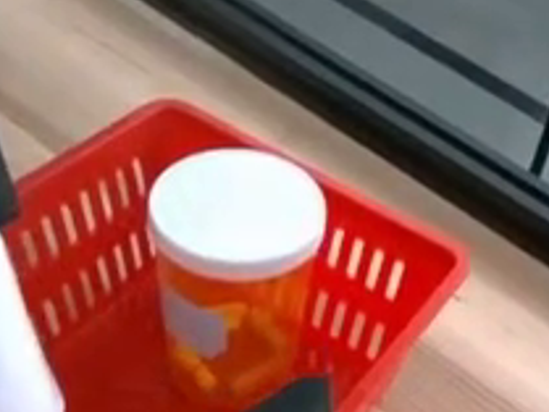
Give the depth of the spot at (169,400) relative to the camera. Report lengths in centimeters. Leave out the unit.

26.0

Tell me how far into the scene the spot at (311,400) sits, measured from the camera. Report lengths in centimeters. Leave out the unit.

9.8

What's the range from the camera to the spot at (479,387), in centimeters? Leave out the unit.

27.1

